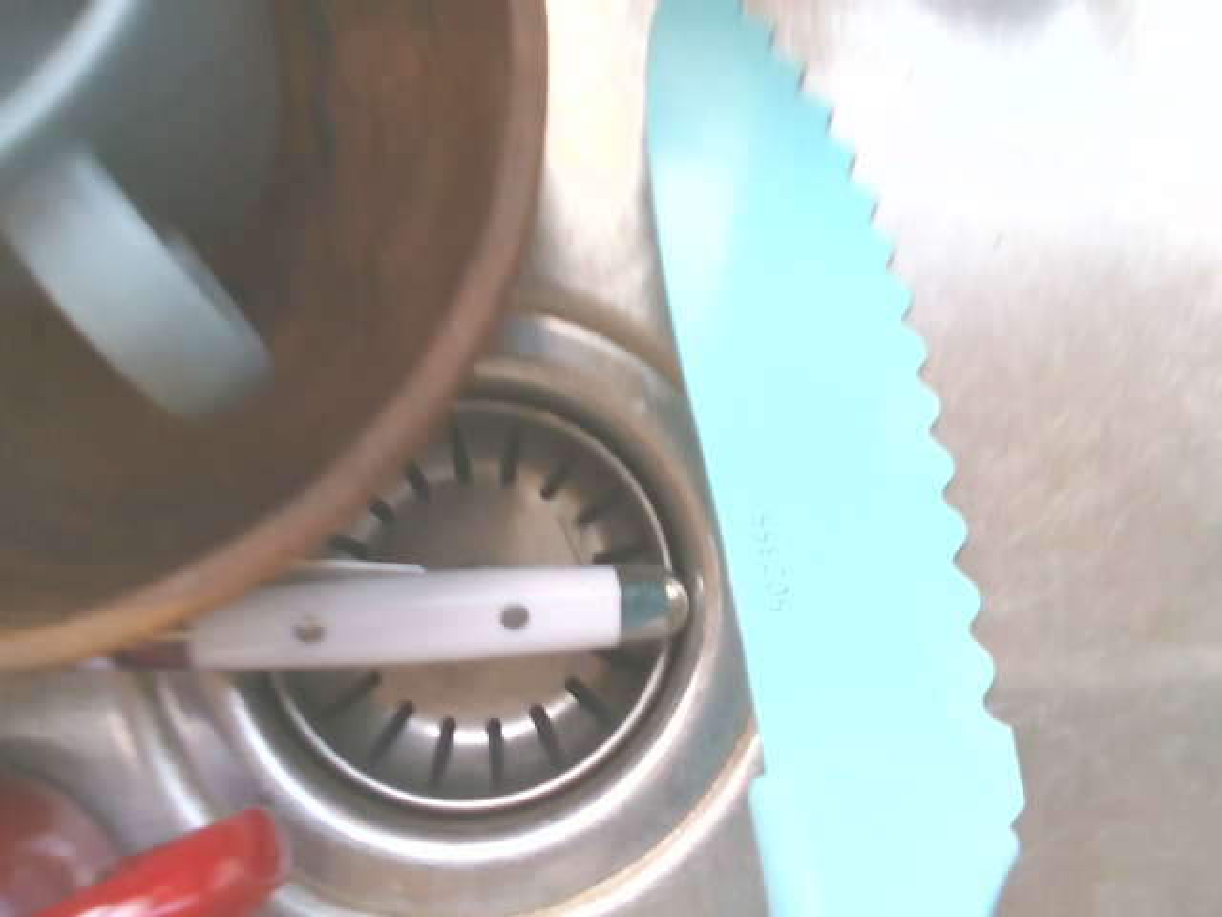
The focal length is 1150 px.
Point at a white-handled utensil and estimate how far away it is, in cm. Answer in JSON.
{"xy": [422, 614], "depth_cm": 19.4}
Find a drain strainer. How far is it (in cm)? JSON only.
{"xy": [468, 696], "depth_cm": 22.1}
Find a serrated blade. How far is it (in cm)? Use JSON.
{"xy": [821, 480], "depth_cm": 20.8}
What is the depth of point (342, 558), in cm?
22.0
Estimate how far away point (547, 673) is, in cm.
22.3
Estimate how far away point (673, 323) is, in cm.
21.4
